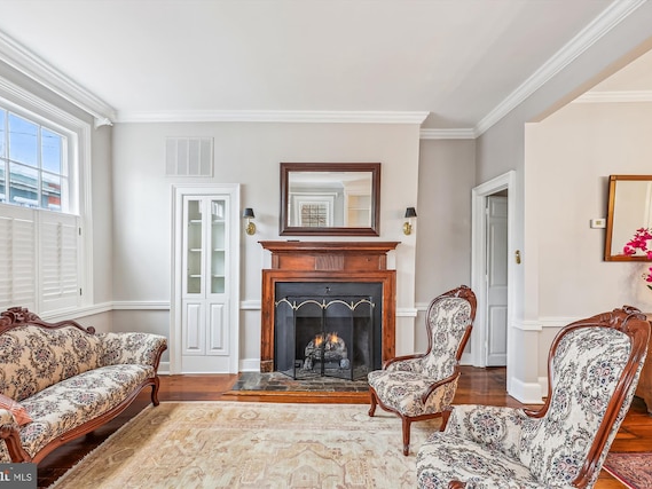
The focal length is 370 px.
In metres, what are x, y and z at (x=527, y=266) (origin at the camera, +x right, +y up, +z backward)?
(1.89, -0.20, -3.51)

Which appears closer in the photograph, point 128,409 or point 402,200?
point 128,409

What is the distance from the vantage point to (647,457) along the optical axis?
2568mm

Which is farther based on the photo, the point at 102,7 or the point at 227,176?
the point at 227,176

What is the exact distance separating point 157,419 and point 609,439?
307 centimetres

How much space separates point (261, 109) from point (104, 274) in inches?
101

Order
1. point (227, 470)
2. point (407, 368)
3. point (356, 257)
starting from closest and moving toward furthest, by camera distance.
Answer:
point (227, 470)
point (407, 368)
point (356, 257)

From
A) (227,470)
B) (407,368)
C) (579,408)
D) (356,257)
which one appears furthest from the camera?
(356,257)

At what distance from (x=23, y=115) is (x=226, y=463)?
3355mm

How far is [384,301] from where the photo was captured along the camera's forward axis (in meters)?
4.17

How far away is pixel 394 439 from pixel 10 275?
3277 millimetres

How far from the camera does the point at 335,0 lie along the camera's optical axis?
2319mm

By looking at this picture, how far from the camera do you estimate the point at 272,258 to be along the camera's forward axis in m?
4.23

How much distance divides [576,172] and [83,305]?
205 inches

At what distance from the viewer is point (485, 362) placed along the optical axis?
4.63 metres

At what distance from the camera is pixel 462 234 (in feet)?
15.4

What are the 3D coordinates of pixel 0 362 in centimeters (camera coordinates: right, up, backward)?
(-211, -76, -240)

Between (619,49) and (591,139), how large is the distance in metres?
1.52

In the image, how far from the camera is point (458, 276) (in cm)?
468

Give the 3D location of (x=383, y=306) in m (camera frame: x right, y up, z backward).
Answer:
(0.64, -0.69, -4.18)

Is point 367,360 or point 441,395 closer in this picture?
point 441,395

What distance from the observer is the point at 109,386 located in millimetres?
2686

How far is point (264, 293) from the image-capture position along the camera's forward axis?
4.18 metres
